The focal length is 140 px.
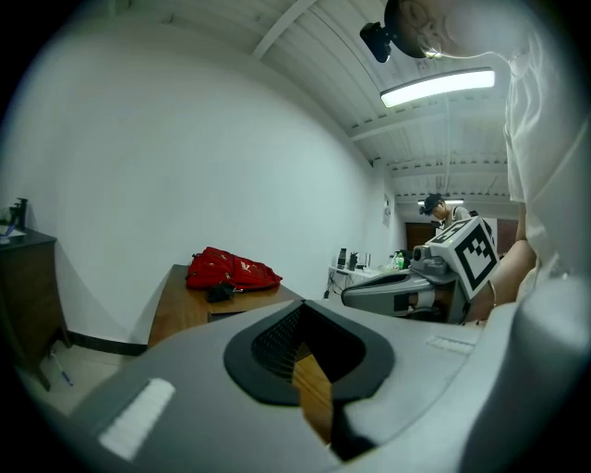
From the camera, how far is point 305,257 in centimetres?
136.9

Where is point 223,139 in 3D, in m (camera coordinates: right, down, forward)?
(-0.508, -0.662, 0.782)

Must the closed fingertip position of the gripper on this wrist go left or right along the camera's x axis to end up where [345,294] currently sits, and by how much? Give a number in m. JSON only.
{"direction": "right", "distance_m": 0.053}

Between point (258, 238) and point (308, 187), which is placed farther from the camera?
point (308, 187)

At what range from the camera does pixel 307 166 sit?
4.258 ft

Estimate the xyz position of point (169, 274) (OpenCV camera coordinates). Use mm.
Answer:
(-622, 189, 522)

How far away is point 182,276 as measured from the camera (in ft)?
1.822

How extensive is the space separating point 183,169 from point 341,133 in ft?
6.575

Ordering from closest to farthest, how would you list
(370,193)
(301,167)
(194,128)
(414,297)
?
(414,297) < (194,128) < (301,167) < (370,193)

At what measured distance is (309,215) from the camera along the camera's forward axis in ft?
4.491

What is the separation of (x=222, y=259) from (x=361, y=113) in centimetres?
241.6

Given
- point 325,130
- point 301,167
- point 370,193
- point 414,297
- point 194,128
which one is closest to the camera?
point 414,297

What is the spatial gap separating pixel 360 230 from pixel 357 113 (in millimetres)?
1792

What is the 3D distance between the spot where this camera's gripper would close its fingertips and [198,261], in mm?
713

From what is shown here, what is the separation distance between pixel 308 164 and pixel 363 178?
136.5 centimetres

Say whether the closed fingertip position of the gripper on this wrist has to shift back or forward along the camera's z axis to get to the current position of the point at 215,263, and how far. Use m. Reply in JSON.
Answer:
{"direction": "forward", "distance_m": 0.487}

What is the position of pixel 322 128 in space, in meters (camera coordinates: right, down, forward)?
(0.301, -1.297, 1.429)

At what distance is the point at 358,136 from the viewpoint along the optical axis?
5.848 ft

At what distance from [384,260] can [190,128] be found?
331.7 centimetres

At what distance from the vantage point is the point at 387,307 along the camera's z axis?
129mm

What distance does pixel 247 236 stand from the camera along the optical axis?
97.8cm

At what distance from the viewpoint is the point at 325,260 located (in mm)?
1589

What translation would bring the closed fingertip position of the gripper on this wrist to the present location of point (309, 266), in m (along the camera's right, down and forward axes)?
(0.117, 0.264, 1.313)

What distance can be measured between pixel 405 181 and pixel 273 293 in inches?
161.28

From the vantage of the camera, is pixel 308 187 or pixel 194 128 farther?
pixel 308 187

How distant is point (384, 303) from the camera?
0.431 feet

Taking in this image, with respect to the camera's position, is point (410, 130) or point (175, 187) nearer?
point (175, 187)
